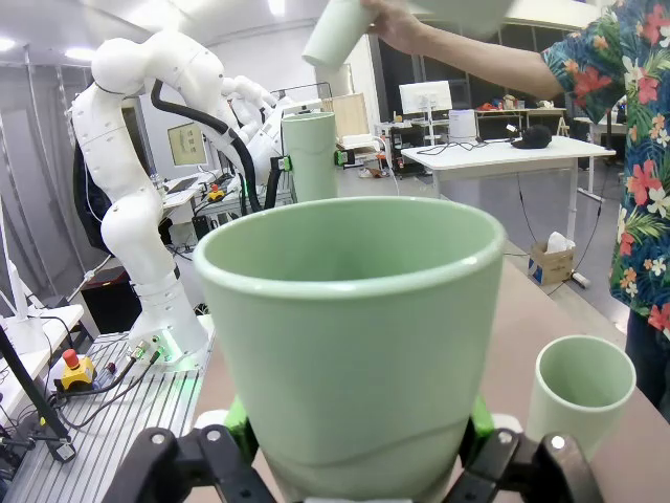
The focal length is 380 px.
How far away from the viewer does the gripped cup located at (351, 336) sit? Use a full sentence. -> The gripped cup located at (351, 336) appears at a camera distance of 0.065 m.
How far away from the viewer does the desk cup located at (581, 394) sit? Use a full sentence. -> The desk cup located at (581, 394) appears at a camera distance of 0.283 m.
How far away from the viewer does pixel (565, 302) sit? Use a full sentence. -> Pixel (565, 302) appears at a camera distance of 2.021 m.
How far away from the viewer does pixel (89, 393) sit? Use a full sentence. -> Pixel (89, 393) appears at a camera distance of 0.732 m.
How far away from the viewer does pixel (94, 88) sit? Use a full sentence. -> Pixel (94, 88) appears at a camera distance of 0.591 m.
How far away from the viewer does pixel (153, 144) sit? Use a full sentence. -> Pixel (153, 144) appears at a camera distance of 3.960 m.
